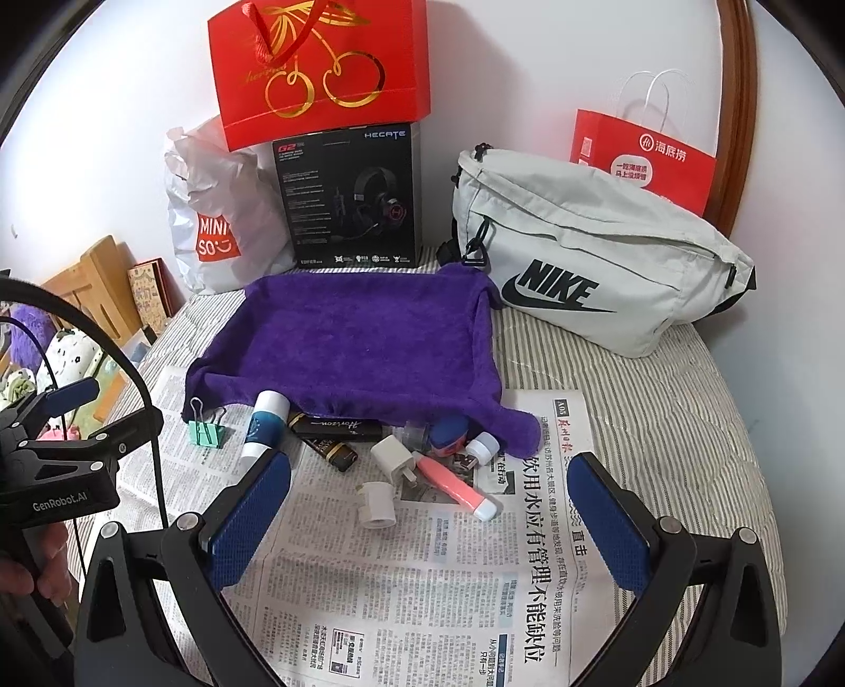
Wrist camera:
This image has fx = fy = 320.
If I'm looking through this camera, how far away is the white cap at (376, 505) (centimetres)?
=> 22.4 centimetres.
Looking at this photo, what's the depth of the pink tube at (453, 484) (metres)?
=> 0.251 metres.
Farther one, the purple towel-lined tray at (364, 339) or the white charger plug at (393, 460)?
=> The purple towel-lined tray.
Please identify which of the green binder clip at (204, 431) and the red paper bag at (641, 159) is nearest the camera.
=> The green binder clip.
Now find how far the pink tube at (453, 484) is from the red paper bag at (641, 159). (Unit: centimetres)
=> 48.1 centimetres.
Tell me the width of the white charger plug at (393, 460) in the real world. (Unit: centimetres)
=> 2.8 centimetres.
